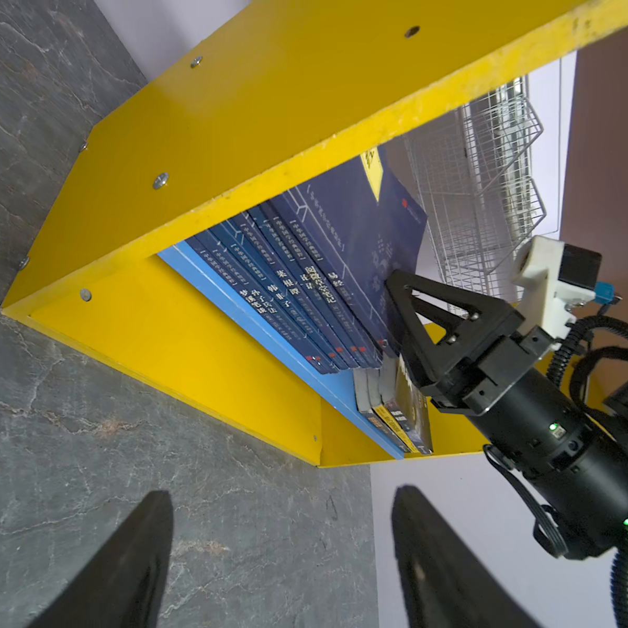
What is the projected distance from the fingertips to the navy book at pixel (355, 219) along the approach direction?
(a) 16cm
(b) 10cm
a
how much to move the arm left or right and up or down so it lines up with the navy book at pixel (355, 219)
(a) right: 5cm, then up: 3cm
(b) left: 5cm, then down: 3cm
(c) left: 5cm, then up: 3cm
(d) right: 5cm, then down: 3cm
a
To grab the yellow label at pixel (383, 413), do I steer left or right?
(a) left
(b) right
b
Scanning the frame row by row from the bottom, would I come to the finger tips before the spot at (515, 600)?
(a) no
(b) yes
a
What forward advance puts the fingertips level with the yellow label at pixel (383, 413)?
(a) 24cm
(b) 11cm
a
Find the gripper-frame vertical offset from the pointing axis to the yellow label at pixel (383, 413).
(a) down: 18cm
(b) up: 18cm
a
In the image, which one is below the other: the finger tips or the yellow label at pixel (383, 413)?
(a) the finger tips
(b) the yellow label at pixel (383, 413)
a
